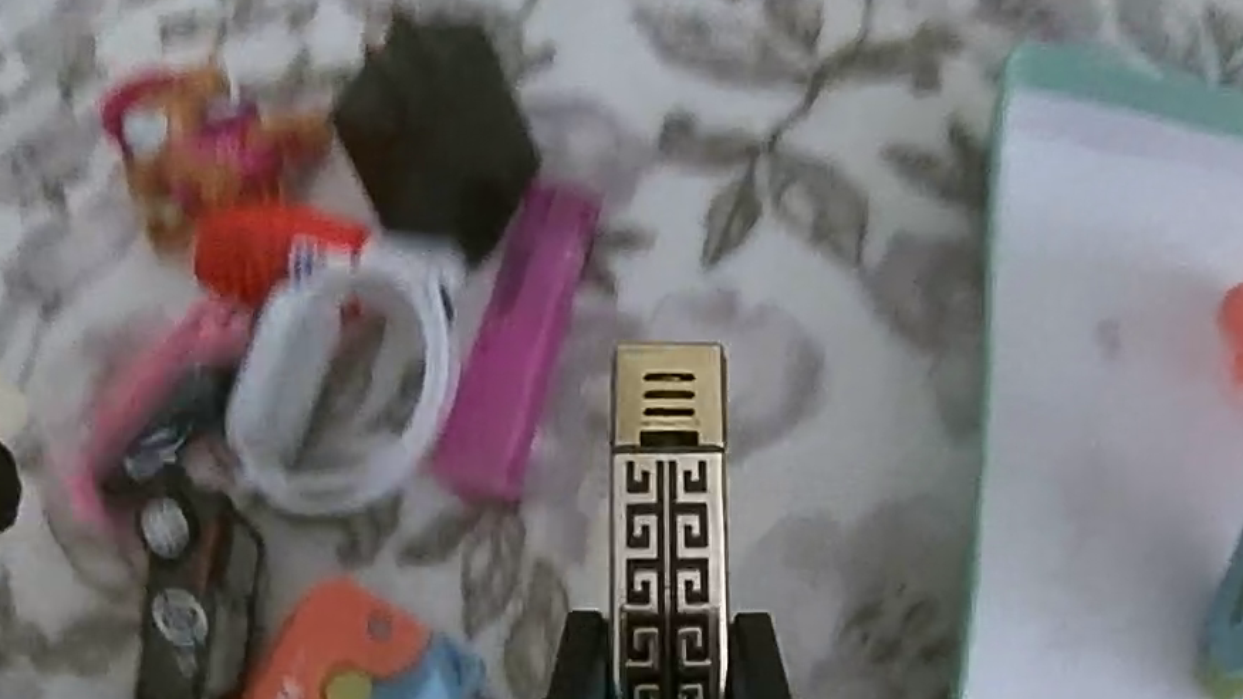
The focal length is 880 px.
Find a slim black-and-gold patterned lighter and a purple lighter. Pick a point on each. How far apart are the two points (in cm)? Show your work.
Slim black-and-gold patterned lighter: pixel (671, 617), depth ≈ 10.2 cm
Purple lighter: pixel (522, 347), depth ≈ 19.5 cm
Offset across the image ≈ 5.0 cm
Depth offset = 19.5 - 10.2 = 9.3 cm
Distance = sqrt(offset across the image^2 + depth offset^2) = sqrt(5.0^2 + 9.3^2) = 10.6 cm
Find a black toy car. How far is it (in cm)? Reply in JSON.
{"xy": [188, 631], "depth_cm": 15.5}
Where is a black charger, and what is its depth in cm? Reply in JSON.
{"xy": [436, 148], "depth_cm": 18.6}
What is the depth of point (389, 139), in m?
0.180
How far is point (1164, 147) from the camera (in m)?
0.194
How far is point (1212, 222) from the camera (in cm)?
19.3
